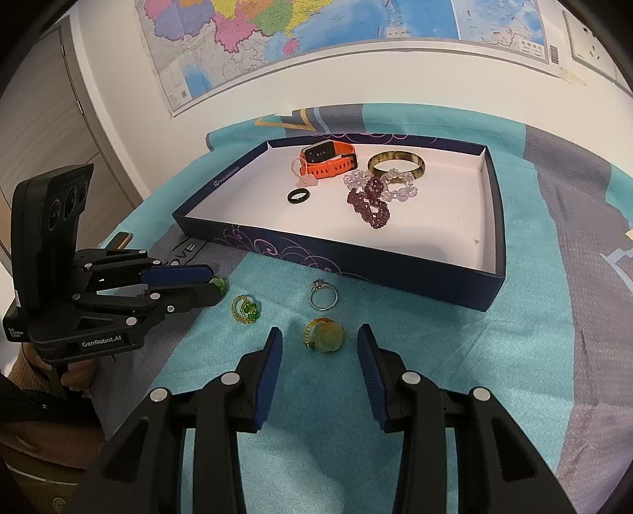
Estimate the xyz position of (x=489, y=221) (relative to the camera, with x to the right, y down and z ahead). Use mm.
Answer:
(135, -41, 153)

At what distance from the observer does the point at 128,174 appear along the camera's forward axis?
0.98 meters

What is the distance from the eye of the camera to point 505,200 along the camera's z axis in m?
0.17

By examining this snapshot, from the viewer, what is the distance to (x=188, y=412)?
63 millimetres

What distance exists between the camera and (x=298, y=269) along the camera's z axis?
0.17 metres

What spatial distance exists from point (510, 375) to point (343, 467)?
9.4 cm

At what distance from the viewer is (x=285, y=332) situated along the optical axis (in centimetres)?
14.1

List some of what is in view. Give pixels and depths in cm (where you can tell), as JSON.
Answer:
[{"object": "green-yellow bead ring", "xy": [245, 310]}, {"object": "yellow flower ring", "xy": [325, 335]}, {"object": "map", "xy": [316, 35]}, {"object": "dark blue tray", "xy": [400, 272], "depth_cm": 12.6}, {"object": "silver ring", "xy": [323, 295]}]

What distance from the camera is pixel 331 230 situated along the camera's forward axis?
190mm

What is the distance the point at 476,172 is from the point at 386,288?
0.600 feet

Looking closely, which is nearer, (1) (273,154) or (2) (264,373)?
(2) (264,373)

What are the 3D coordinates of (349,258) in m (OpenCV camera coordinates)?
(0.018, -0.009, 0.140)

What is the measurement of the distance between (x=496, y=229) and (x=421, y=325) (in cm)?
8.2

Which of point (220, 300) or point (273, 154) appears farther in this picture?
point (273, 154)

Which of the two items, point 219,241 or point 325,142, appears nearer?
point 219,241

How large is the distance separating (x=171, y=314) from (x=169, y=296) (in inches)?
1.75

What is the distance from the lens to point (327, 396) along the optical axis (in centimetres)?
11.0

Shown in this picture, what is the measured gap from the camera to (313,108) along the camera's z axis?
0.36 metres
